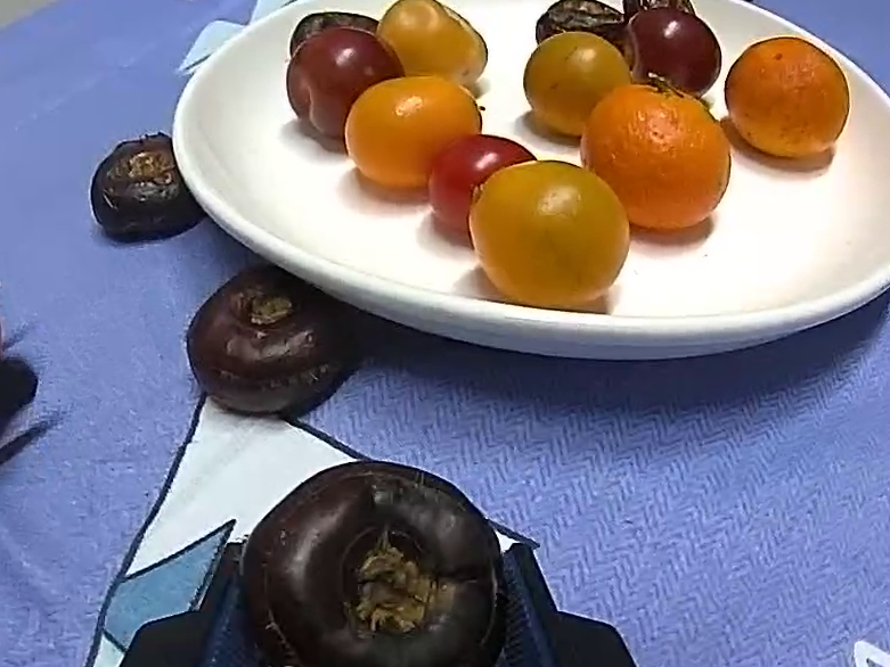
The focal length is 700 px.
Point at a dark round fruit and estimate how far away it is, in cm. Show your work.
Location: (373, 603)
Endpoints: (244, 593), (499, 593)
Size in pixels = 499 − 244 = 255 px
Real size ≈ 4.0 cm
Depth = focal length × real size ÷ size in pixels = 700 × 4.0 ÷ 255 = 11.0 cm
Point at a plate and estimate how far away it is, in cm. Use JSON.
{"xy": [797, 248], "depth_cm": 18.1}
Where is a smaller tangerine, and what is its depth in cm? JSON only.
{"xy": [398, 125], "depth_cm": 18.9}
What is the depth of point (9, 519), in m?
0.153
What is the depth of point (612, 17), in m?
0.249
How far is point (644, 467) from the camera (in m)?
0.149
